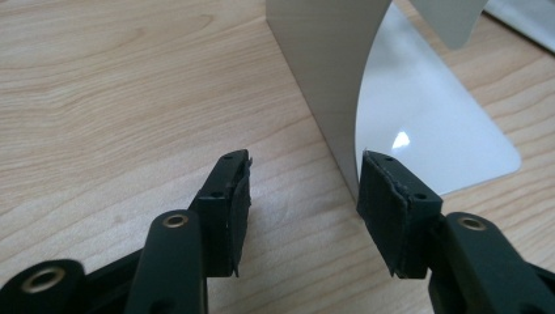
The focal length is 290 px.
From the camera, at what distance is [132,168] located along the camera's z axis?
0.400 ft

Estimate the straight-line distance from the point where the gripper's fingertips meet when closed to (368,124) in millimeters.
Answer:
40

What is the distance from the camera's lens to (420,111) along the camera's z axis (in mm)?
139

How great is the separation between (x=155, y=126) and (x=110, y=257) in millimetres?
59

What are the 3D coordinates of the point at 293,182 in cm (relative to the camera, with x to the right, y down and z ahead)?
(0.7, 1.1, 12.1)

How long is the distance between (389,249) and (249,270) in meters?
0.052

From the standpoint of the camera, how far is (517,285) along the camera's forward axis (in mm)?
47

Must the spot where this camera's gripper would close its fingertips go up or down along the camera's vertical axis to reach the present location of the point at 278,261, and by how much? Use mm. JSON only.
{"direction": "down", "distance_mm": 31}

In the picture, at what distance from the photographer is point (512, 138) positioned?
5.41 inches

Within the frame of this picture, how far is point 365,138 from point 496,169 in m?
0.063

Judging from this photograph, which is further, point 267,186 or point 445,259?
point 267,186

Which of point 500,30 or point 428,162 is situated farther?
point 500,30

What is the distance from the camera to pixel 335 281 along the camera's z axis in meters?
0.102

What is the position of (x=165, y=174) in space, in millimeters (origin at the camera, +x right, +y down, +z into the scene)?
(-48, 7, 121)

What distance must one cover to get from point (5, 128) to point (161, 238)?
0.124m

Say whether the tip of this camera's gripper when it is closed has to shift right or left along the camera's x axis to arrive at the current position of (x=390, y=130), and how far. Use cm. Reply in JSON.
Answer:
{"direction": "right", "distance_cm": 4.0}

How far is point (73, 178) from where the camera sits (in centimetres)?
11.8

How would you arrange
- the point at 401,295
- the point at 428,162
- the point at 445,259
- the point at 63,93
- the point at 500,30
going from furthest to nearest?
the point at 500,30
the point at 63,93
the point at 428,162
the point at 401,295
the point at 445,259

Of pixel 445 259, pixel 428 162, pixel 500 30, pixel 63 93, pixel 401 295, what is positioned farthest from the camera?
pixel 500 30

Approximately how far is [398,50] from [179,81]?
125 millimetres

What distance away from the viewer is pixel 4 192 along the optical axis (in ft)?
0.374

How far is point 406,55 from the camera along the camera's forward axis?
0.163m

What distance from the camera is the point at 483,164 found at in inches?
5.08

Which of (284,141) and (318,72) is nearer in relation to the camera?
(318,72)

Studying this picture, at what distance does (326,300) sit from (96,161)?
110mm

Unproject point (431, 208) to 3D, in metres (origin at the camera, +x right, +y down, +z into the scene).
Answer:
(0.036, 0.012, 0.066)

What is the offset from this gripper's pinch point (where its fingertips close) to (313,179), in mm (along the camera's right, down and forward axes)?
(6, 2, 9)
